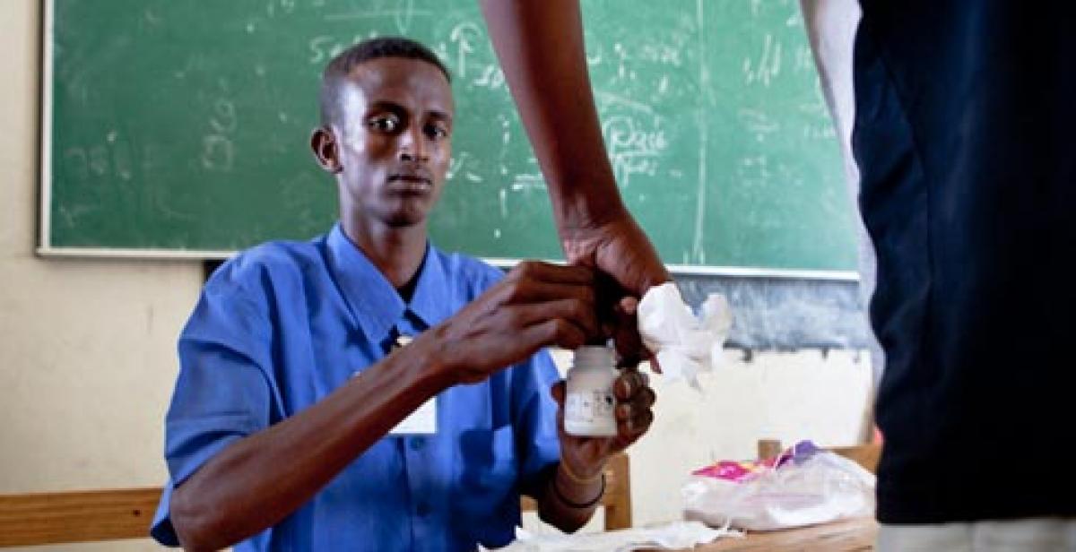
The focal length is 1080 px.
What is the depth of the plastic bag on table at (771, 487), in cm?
179.2
